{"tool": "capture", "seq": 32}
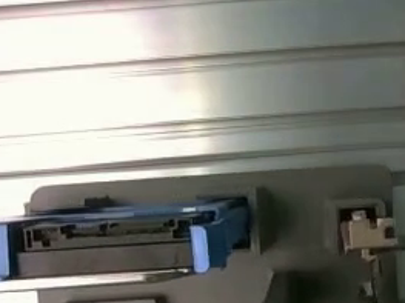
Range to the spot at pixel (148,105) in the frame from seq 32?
About 38.5 cm.
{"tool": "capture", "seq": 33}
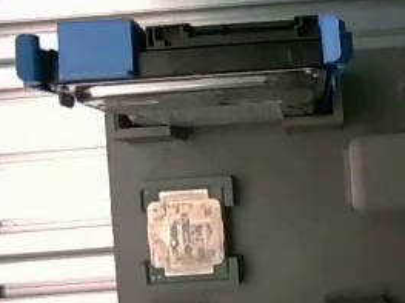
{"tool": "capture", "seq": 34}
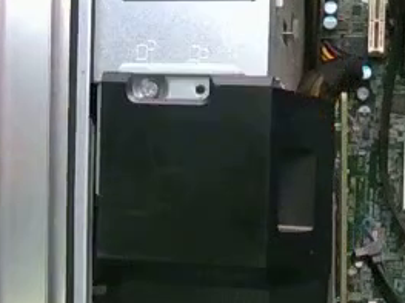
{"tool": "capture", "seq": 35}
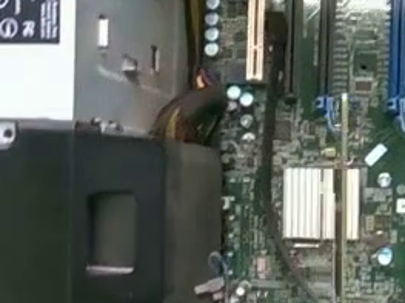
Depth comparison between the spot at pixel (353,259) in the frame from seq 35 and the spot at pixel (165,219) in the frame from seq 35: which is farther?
The spot at pixel (353,259) in the frame from seq 35.
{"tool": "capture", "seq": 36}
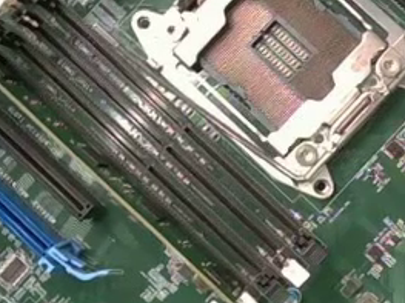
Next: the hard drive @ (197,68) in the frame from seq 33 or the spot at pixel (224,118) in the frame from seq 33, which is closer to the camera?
The hard drive @ (197,68) in the frame from seq 33.
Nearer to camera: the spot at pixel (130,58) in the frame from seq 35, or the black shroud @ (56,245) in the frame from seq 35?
The black shroud @ (56,245) in the frame from seq 35.
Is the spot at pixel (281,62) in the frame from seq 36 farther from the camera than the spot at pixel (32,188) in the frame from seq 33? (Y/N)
N.
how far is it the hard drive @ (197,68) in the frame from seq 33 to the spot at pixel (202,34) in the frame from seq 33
About 1.2 cm.
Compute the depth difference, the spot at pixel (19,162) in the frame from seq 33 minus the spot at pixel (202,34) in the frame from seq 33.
About 17.7 cm.
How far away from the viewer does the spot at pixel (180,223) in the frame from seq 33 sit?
About 35.5 cm.
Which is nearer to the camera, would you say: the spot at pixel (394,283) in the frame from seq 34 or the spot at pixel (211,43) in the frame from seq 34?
The spot at pixel (211,43) in the frame from seq 34.
